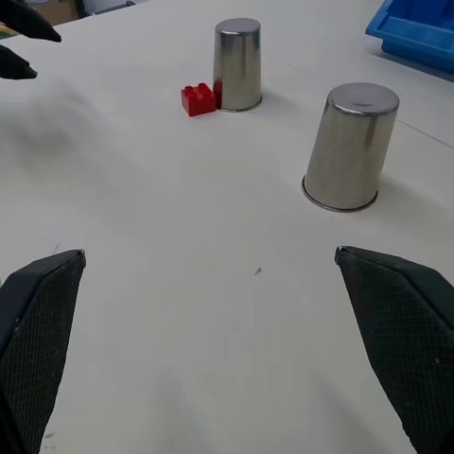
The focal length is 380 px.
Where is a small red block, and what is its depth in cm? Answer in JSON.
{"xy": [199, 99], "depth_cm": 41.5}
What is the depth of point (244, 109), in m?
0.420
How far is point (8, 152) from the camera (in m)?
0.417
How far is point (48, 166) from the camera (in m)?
0.388
